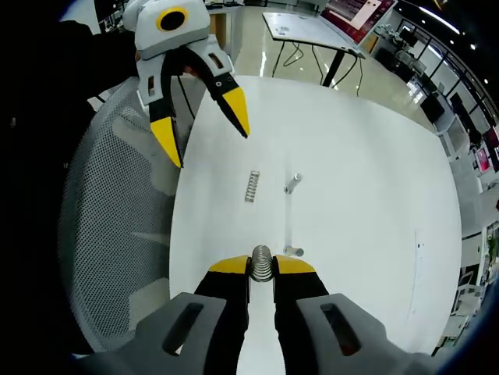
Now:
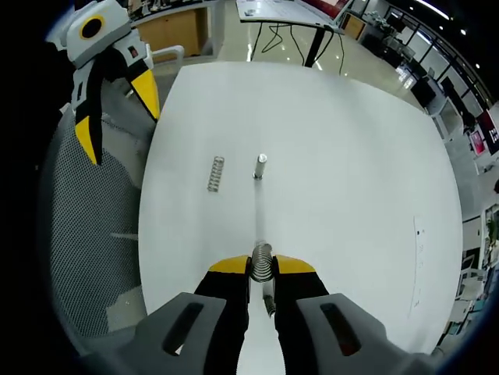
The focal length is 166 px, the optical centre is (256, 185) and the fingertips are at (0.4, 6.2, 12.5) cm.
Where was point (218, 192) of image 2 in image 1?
[253, 203]
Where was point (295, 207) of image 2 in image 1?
[318, 219]
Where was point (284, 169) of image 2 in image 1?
[310, 184]
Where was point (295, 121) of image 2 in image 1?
[320, 141]
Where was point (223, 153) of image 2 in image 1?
[259, 167]
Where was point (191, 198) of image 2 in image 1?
[228, 206]
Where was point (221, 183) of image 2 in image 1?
[256, 195]
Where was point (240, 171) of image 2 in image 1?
[273, 184]
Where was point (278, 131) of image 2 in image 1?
[307, 149]
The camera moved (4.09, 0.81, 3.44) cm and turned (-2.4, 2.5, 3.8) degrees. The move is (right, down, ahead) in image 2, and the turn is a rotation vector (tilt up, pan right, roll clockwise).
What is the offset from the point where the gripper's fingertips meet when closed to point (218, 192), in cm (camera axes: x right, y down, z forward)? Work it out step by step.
Match in image 1: (253, 203)
Lens distortion: small
Without the rotation = (253, 203) rotated by (2.4, -2.5, -3.8) degrees = (247, 196)
Disparity in x = 247 - 218 = 29 px
Pixels from centre = 247 - 256 = -9 px
Depth = (focal length * move right - pixels from centre * move ahead) / disparity = (166 * 4.09 - (-9) * 3.44) / 29 = (678.94 - (-30.96)) / 29 = 709.9 / 29 = 24.5 cm
Right of the camera = (x - centre x) * depth / focal length = (218 - 256) * 24.5 / 166 = -5.6 cm
Down from the camera = (y - centre y) * depth / focal length = (192 - 185) * 24.5 / 166 = 1.0 cm
From the fingertips = (right, down, depth) - fingertips = (-5.6, 1.0, 24.5) - (0.4, 6.2, 12.5) = (-6.0, -5.2, 12.0) cm
Would the fingertips close on that exact spot? no
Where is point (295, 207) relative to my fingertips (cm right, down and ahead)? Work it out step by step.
Match in image 1: (318, 219)
Lens distortion: too large to triangulate
Depth: about 23.9 cm
Right of the camera: about 5.8 cm
Down from the camera: about 3.3 cm
From the fingertips = (right, down, depth) - fingertips = (5.8, 3.3, 23.9) - (0.4, 6.2, 12.5) = (5.4, -2.9, 11.4) cm
Would the fingertips close on that exact spot? no
